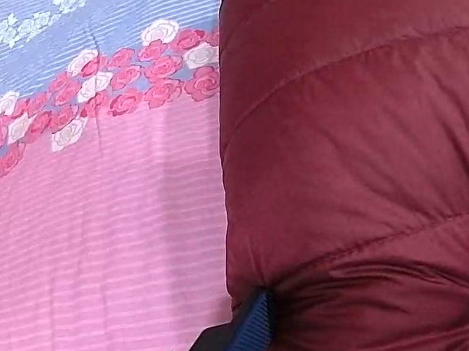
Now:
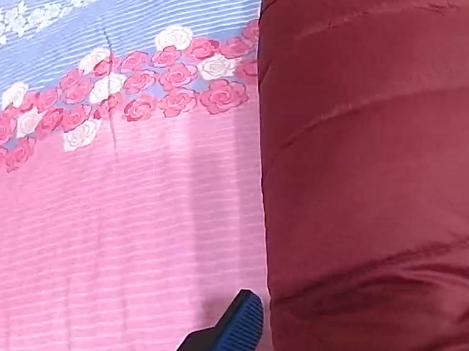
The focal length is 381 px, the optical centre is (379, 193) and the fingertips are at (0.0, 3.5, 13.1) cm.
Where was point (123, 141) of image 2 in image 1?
[108, 136]
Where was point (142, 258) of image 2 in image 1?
[124, 251]
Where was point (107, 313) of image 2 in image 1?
[90, 310]
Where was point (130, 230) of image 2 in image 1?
[113, 224]
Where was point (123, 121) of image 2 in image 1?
[109, 116]
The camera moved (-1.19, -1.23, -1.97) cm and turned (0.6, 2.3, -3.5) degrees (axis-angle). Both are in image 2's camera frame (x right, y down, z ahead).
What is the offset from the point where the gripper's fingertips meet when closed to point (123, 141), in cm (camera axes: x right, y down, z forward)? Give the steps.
In image 1: (108, 136)
Lens distortion: too large to triangulate
Depth by eye ~ 23.3 cm
Right of the camera ~ -19.0 cm
Down from the camera ~ -3.9 cm
From the fingertips = (right, down, depth) - fingertips = (-19.0, -3.9, 23.3) - (0.0, 3.5, 13.1) = (-19.0, -7.4, 10.2) cm
Between the fingers? no
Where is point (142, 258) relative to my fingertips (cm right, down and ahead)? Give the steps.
In image 1: (124, 251)
Lens distortion: too large to triangulate
Depth by eye ~ 18.6 cm
Right of the camera ~ -13.6 cm
Down from the camera ~ 3.7 cm
From the fingertips = (right, down, depth) - fingertips = (-13.6, 3.7, 18.6) - (0.0, 3.5, 13.1) = (-13.6, 0.2, 5.5) cm
Between the fingers? no
